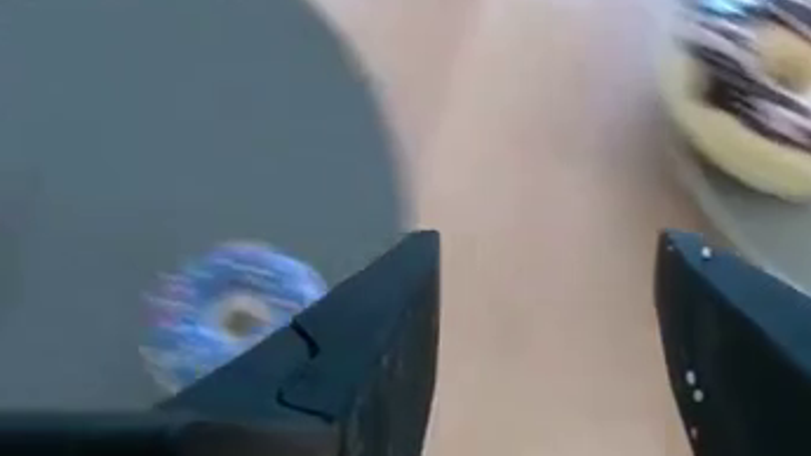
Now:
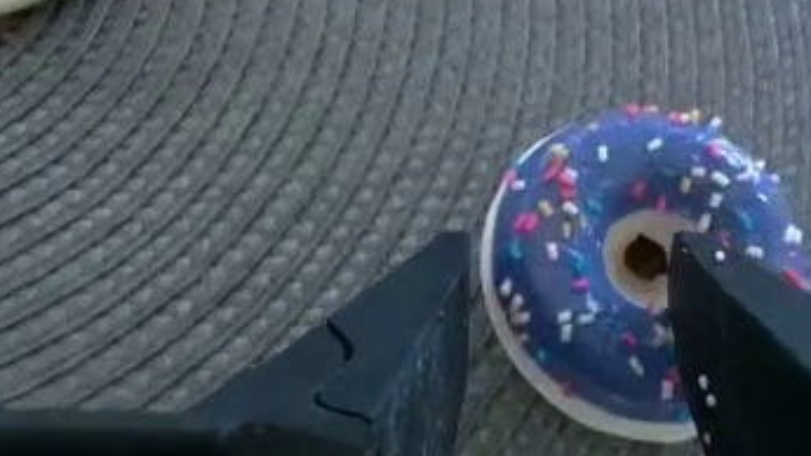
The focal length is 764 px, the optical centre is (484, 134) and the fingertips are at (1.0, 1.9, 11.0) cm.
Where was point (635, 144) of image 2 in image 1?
[218, 268]
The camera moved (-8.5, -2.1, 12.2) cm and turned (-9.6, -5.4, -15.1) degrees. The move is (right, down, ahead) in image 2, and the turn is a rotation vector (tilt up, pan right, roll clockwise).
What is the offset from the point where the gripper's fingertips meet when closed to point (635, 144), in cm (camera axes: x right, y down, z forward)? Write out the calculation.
Same point in image 1: (218, 268)
Lens distortion: small
With the camera's turn undone = (218, 268) rotated by (9.6, 5.4, 15.1) degrees = (289, 76)
Parallax in x = 289 - 635 = -346 px
Pixels from centre = 289 - 484 = -195 px
Depth = (focal length · move right - pixels from centre · move ahead) / parallax = (764 · (-8.5) - (-195) · 12.2) / (-346) = (-6494 - (-2379)) / (-346) = -4115 / (-346) = 11.9 cm
Right of the camera = (x - centre x) · depth / focal length = (635 - 484) · 11.9 / 764 = 2.4 cm
Down from the camera = (y - centre y) · depth / focal length = (144 - 134) · 11.9 / 764 = 0.2 cm
Offset = (right, down, depth) - fingertips = (2.4, 0.2, 11.9) - (1.0, 1.9, 11.0) = (1.4, -1.7, 0.9) cm
Is that point where the fingertips would close? maybe
